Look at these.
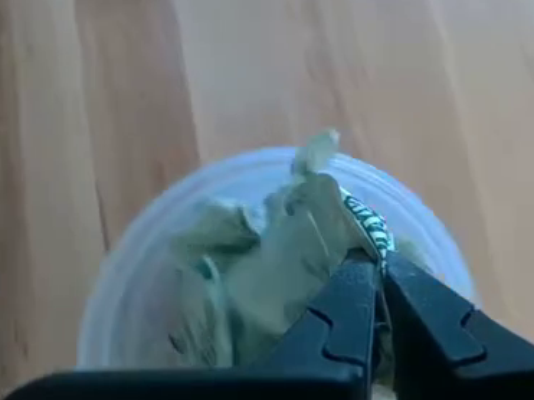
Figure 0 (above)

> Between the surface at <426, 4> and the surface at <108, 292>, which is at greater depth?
surface at <426, 4>
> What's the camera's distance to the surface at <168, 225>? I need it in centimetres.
13.8
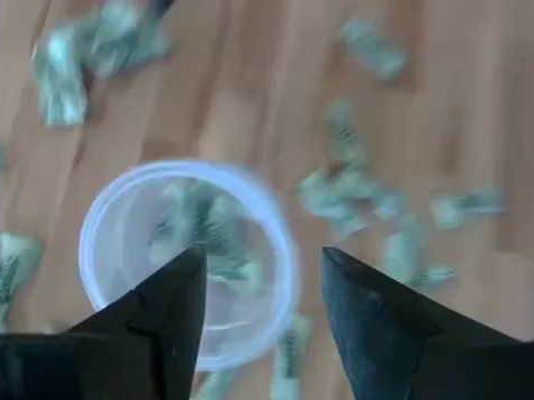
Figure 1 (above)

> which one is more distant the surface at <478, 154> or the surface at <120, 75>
surface at <478, 154>
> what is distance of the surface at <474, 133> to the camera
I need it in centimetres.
35.1
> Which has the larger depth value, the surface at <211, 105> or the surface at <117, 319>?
surface at <211, 105>
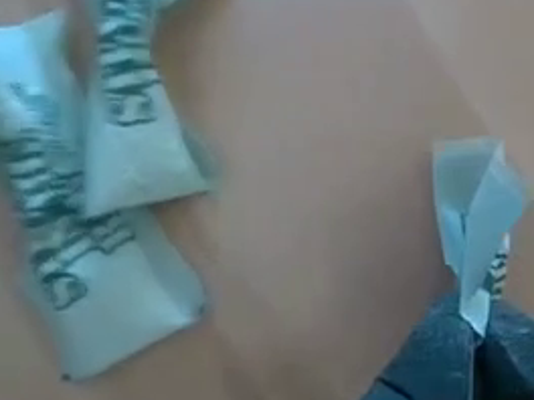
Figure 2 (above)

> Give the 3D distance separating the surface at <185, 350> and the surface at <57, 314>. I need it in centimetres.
2.3
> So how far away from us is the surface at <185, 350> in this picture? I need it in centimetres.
12.4
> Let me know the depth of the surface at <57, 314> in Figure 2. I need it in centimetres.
12.5
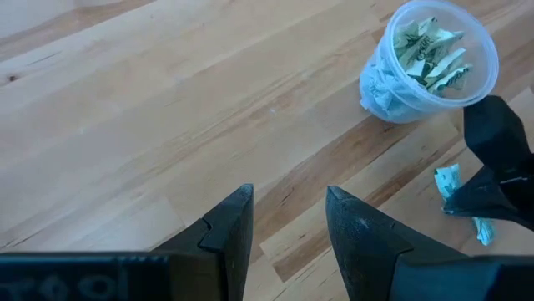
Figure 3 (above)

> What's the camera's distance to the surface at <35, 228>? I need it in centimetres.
22.6
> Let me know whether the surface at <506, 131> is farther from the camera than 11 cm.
Yes
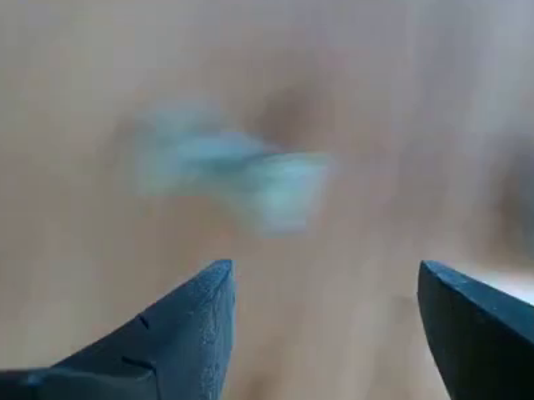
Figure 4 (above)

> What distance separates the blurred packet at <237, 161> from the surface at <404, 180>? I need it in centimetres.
7.9
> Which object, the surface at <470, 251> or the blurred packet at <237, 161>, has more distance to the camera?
surface at <470, 251>
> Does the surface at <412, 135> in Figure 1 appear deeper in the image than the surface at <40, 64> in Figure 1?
Yes
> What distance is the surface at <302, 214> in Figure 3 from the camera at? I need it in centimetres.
27.7
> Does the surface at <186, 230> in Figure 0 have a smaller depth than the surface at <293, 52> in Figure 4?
Yes
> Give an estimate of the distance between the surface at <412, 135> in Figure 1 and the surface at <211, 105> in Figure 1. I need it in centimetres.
17.9
